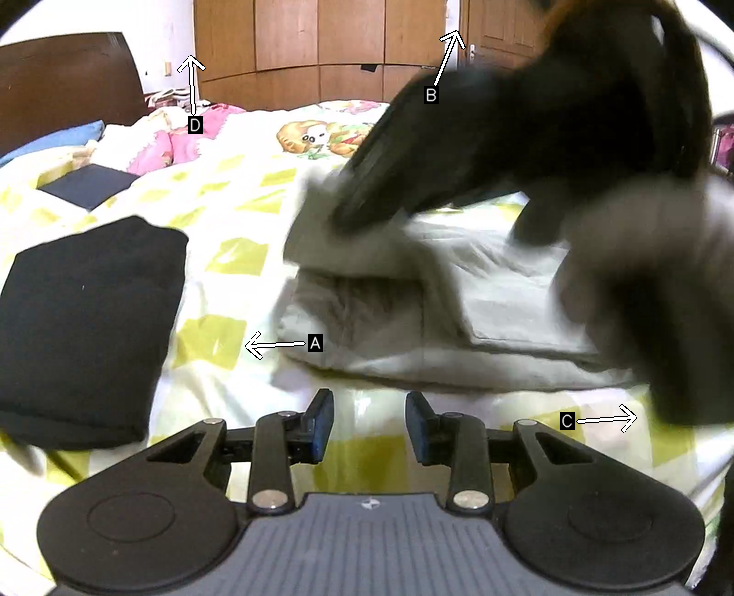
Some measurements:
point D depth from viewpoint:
147.5 cm.
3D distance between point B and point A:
294.3 cm.
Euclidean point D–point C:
254.4 cm.
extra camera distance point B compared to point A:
168.4 cm.
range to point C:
16.6 cm.
